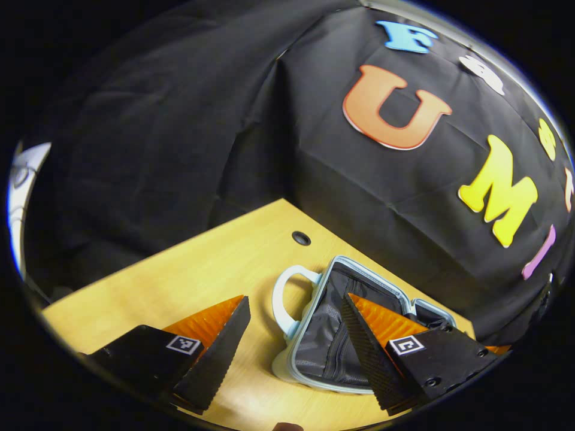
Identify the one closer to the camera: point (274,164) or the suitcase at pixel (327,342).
Going with the suitcase at pixel (327,342).
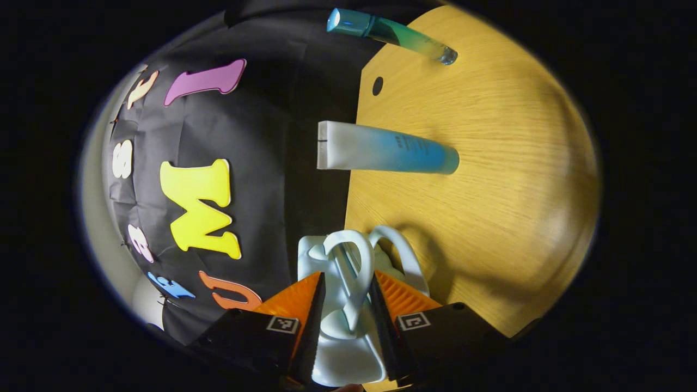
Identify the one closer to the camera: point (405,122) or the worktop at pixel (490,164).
Going with the worktop at pixel (490,164).
